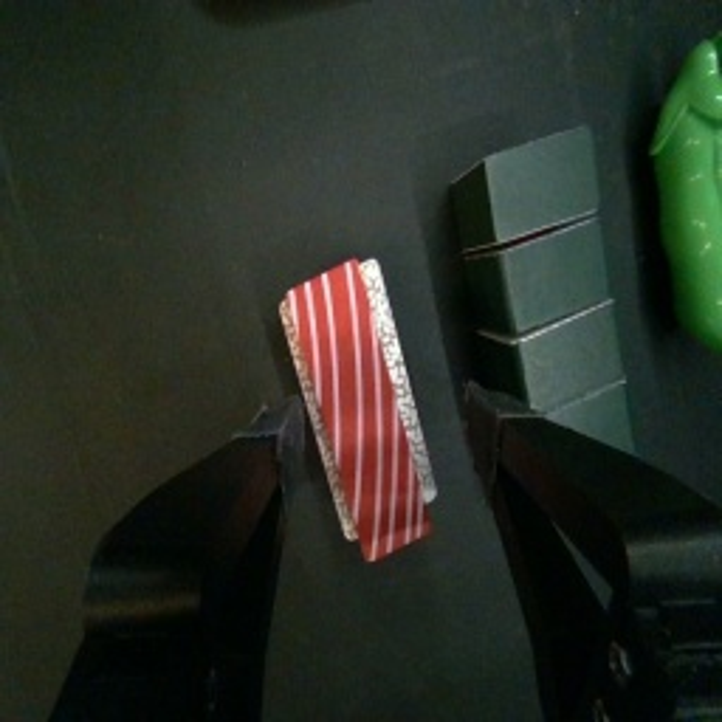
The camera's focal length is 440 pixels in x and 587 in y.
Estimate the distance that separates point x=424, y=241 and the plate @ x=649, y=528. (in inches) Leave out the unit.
no plate in view
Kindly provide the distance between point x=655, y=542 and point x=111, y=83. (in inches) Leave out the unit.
8.0
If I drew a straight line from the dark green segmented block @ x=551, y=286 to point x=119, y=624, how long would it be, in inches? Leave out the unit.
5.6
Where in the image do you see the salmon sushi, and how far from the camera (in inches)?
x=362, y=404, 5.8 inches
